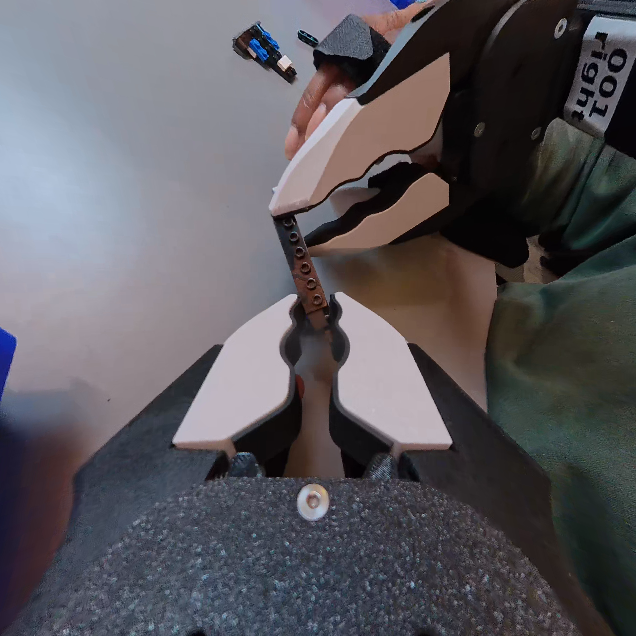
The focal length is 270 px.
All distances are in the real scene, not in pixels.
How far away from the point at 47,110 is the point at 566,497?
1.271 ft

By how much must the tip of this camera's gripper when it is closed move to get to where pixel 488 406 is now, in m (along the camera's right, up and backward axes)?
(0.146, -0.085, -0.084)

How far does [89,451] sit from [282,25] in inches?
15.65

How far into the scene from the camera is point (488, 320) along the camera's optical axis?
274 millimetres

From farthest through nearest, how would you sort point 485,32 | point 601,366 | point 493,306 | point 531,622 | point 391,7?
point 391,7 > point 493,306 > point 601,366 > point 485,32 > point 531,622

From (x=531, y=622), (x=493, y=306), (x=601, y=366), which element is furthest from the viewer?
(x=493, y=306)

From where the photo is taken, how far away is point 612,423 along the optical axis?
0.17 m

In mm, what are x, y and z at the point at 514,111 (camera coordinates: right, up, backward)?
(94, 99, -127)

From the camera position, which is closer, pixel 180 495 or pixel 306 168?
pixel 180 495

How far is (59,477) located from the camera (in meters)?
0.10

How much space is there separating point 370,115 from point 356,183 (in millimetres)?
148

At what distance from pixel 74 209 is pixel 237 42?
20.5 cm

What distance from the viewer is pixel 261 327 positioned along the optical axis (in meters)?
0.10

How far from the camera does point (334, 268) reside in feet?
0.66

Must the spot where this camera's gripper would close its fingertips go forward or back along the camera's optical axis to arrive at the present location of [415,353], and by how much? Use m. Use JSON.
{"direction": "back", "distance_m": 0.053}

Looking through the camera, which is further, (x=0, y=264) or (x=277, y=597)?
(x=0, y=264)

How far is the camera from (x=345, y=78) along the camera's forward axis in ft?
0.41

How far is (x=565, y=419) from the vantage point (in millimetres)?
187

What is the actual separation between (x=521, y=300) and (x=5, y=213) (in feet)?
1.28

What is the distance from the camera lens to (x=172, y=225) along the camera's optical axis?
0.16 meters

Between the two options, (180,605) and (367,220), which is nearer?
(180,605)

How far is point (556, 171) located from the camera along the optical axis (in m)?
0.25

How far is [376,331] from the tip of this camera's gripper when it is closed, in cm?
5.1

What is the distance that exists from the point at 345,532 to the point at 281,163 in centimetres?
23.3

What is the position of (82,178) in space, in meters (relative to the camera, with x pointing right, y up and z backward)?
(-0.126, 0.075, -0.143)

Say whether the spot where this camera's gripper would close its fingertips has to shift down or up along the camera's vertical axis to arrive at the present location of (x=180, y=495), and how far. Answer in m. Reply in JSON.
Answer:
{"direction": "down", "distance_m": 0.042}

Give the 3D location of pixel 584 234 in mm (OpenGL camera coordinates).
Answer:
(280, 88, -280)
